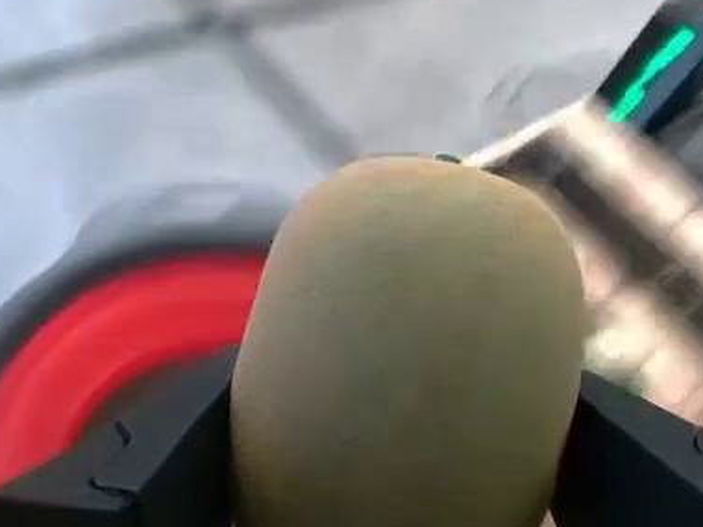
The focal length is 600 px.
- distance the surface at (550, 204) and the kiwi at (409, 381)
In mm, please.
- 614 millimetres.
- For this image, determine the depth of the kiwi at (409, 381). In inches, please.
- 3.0 inches.
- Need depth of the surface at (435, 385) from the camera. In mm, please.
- 76 millimetres.
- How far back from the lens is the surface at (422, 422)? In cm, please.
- 7.6 centimetres.
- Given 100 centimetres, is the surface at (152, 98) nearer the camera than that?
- No.
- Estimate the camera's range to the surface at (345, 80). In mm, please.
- 2061 millimetres.
